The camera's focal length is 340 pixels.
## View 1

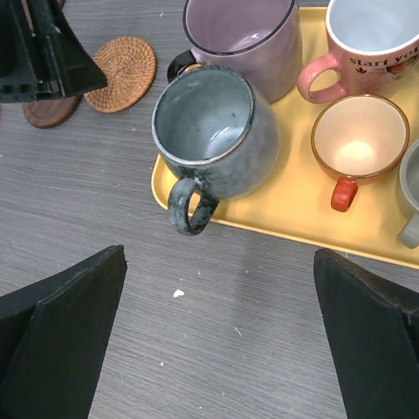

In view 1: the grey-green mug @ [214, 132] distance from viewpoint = 12.8 inches.
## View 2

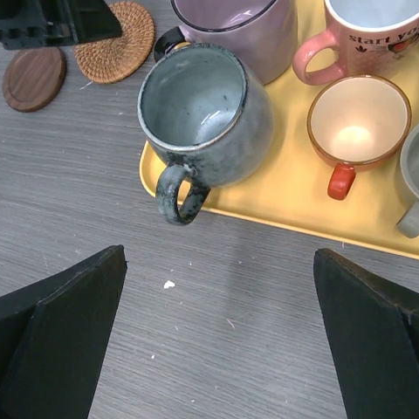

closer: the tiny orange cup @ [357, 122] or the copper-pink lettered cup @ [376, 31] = The copper-pink lettered cup.
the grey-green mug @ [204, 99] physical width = 3.5 inches.
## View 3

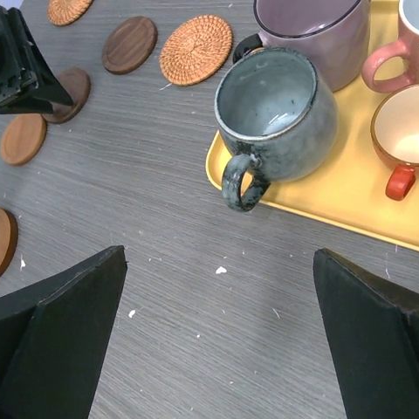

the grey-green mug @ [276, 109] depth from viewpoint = 12.9 inches.
